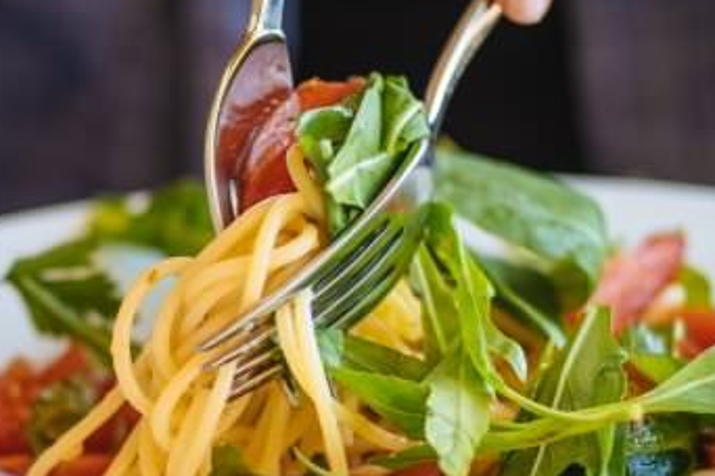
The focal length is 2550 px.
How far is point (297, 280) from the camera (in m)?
0.58
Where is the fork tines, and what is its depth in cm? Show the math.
Pixel: (327, 297)
Edges: (208, 368), (419, 224)
Size in the image = √((419 - 208)² + (368 - 224)²) = 255 px
Physical size ≈ 5.9 cm
Depth = focal length · physical size / size in the image = 2550 · 5.9 / 255 = 59.0 cm
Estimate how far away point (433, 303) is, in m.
0.61
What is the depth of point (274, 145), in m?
0.61
